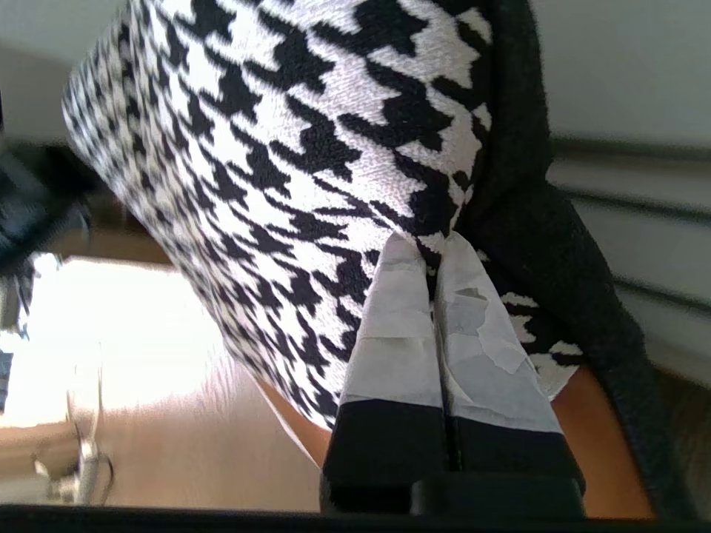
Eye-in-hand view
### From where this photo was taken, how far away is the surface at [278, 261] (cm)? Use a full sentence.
From the lens, the surface at [278, 261] is about 20.3 cm away.

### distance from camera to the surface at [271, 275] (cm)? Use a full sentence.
Relative to the camera, the surface at [271, 275] sits at a depth of 21.1 cm.

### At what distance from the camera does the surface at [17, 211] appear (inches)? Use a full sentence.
Relative to the camera, the surface at [17, 211] sits at a depth of 14.5 in.

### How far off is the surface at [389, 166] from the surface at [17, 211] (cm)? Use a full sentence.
The straight-line distance between the surface at [17, 211] and the surface at [389, 166] is 35.0 cm.

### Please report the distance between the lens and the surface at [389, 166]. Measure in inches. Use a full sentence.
The surface at [389, 166] sits 5.4 in from the camera.

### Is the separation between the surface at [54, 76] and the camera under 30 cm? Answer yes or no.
no

